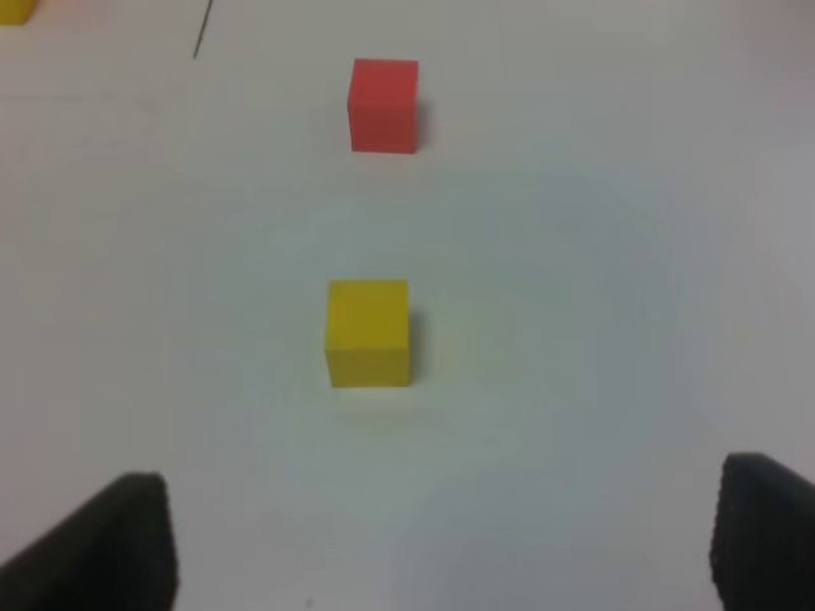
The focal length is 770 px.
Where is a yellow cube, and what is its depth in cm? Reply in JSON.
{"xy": [368, 332], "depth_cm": 35.4}
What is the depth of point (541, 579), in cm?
33.0
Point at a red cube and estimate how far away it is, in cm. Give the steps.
Pixel: (383, 105)
Edge pixels: (382, 151), (383, 60)
Apparent size = √((383 - 382)² + (151 - 60)²) = 91 px
Physical size ≈ 5.4 cm
Distance from the camera = focal length · physical size / apparent size = 770 · 5.4 / 91 = 45.7 cm
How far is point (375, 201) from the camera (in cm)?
45.8
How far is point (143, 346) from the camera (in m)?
0.397
